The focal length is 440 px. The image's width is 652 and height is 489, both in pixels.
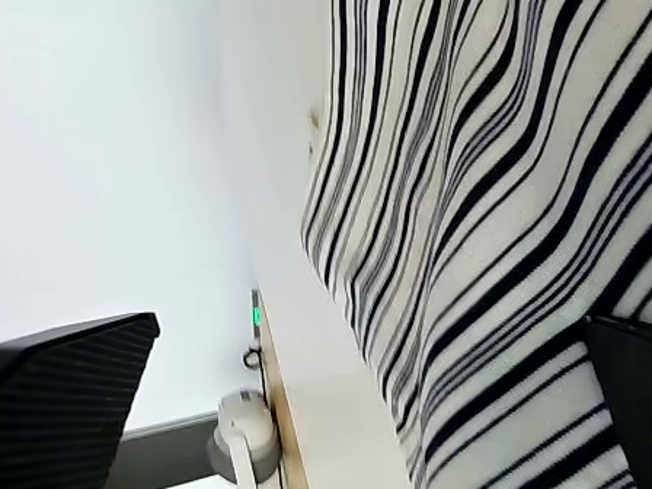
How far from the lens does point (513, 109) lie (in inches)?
4.29

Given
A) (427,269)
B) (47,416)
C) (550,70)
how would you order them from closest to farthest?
(47,416), (550,70), (427,269)

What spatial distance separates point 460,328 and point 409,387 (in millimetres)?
37

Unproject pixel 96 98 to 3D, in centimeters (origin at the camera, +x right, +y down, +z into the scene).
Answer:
(-29.1, -18.3, 64.2)

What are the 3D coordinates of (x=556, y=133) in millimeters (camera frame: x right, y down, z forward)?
(52, -25, 97)

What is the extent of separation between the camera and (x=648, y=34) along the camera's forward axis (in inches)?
3.07

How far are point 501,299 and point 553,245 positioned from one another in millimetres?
19

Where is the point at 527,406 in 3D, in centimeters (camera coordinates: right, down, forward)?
(5.2, 4.1, 10.4)

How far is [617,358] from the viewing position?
62 millimetres

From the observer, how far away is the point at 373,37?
0.181 metres

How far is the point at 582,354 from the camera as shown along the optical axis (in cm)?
9.4

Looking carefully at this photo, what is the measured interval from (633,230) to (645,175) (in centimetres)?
1.1

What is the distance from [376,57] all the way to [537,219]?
105 mm

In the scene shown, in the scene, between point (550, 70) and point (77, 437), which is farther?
point (550, 70)

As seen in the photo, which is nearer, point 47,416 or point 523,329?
point 47,416

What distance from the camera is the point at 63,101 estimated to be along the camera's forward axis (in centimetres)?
63.4

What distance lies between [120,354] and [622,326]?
0.086 metres

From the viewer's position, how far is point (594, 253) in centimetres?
9.0

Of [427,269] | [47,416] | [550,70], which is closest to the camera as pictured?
[47,416]

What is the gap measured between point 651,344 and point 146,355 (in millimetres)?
89

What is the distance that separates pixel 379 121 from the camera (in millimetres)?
178

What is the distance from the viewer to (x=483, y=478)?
11.2cm
